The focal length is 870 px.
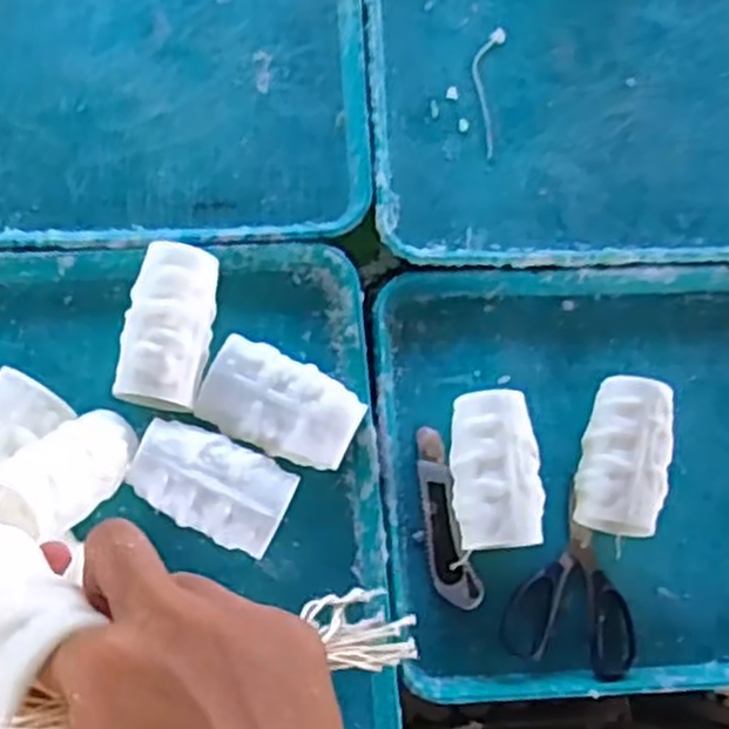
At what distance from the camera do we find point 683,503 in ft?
2.353

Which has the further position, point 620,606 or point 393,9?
point 393,9

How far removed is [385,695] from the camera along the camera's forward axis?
632mm

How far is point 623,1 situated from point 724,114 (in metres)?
0.131

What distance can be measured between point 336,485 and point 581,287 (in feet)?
0.862

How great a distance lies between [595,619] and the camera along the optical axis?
0.674m

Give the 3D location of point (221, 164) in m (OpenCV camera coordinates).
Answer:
(-0.118, -0.159, 0.731)

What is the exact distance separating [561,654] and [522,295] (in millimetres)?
291

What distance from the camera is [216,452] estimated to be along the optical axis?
63.2 centimetres

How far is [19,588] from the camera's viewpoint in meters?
0.301

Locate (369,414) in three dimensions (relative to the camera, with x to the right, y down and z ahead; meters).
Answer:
(0.003, 0.042, 0.686)

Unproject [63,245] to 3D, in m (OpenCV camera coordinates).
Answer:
(-0.237, -0.091, 0.687)

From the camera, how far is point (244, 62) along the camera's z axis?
2.483ft

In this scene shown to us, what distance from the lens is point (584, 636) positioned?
2.200ft

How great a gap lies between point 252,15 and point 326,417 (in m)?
0.355

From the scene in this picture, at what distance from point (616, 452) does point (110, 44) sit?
1.703ft

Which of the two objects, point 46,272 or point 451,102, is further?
point 451,102

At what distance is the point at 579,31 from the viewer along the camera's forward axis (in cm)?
81.1

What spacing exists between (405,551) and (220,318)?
9.31 inches

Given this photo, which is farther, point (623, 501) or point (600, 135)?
point (600, 135)

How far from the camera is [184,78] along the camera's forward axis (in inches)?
29.30
